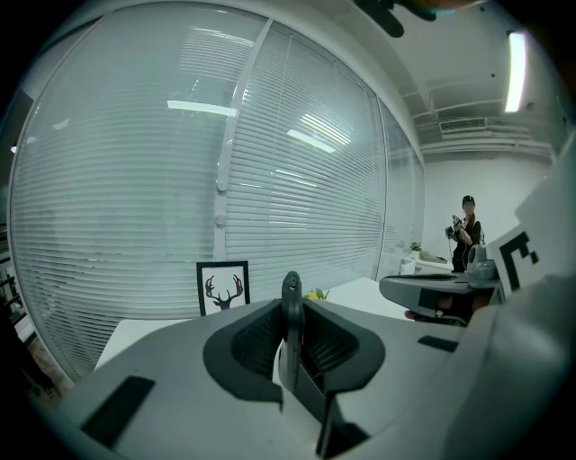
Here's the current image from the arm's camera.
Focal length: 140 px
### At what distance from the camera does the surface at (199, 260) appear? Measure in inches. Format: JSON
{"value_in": 15.0}

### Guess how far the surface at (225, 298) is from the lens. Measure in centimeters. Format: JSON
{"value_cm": 36.7}

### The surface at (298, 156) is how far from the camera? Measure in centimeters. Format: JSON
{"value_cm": 51.1}

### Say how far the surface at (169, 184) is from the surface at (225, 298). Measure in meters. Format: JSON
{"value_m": 0.384}

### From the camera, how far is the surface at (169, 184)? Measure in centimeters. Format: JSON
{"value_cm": 31.6}

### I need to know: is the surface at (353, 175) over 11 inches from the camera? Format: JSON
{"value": true}

